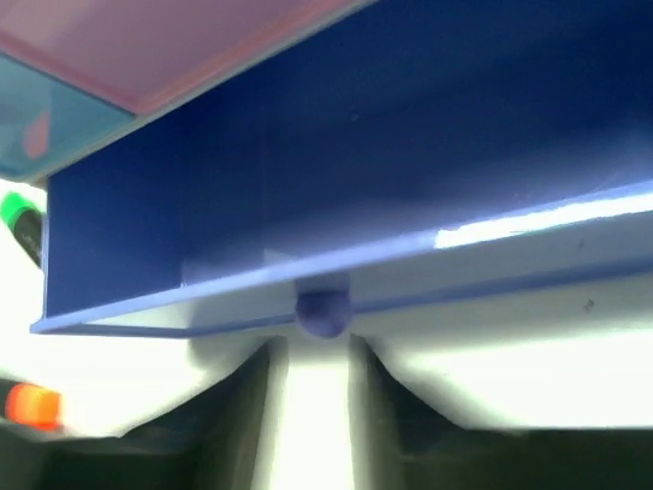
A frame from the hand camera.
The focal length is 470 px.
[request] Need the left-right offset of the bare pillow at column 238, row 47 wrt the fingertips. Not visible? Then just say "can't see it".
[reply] can't see it
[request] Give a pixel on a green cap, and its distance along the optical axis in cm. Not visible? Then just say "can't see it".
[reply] column 16, row 211, 34.0 cm
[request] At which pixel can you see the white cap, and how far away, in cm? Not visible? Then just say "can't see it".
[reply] can't see it
